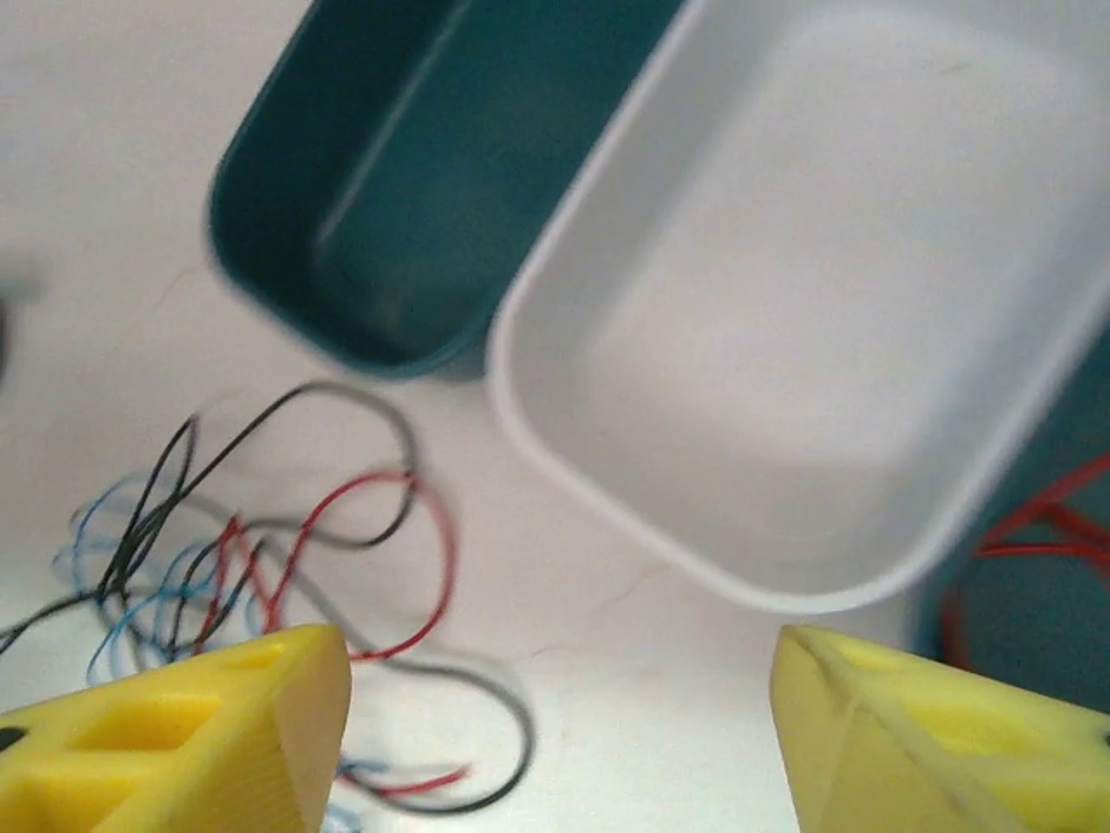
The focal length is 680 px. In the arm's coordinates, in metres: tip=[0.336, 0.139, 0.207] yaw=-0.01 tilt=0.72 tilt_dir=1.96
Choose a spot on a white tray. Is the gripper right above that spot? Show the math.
White tray: pixel (810, 294)
Spot straight below the gripper: (713, 584)
Error right in the image ≈ 0.043 m
Error up in the image ≈ 0.115 m
Image right, in the arm's axes = (cos(yaw), sin(yaw)) = (cos(-0.01), sin(-0.01)) = (1.000, -0.010)
Image up, in the arm's axes = (-sin(yaw), cos(yaw)) = (0.010, 1.000)
Move = error right × image right + error up × image up = 0.043 × (1.000, -0.010) + 0.115 × (0.010, 1.000) = (0.044, 0.115) m
Target = tip + move = (0.336, 0.139) + (0.044, 0.115) = (0.380, 0.254) m
Length of the move = √(0.044² + 0.115²) = 0.123 m
Lined up (within 0.02 m)? 0.123 ≥ 0.02, so no
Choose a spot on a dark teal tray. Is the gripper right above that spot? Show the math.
Dark teal tray: pixel (406, 151)
Spot straight below the gripper: (713, 584)
Error right in the image ≈ -0.148 m
Error up in the image ≈ 0.216 m
Image right, in the arm's axes = (cos(yaw), sin(yaw)) = (cos(-0.01), sin(-0.01)) = (1.000, -0.010)
Image up, in the arm's axes = (-sin(yaw), cos(yaw)) = (0.010, 1.000)
Move = error right × image right + error up × image up = -0.148 × (1.000, -0.010) + 0.216 × (0.010, 1.000) = (-0.146, 0.217) m
Target = tip + move = (0.336, 0.139) + (-0.146, 0.217) = (0.190, 0.356) m
Length of the move = √((-0.146)² + 0.217²) = 0.262 m
Lined up (within 0.02 m)? 0.262 ≥ 0.02, so no
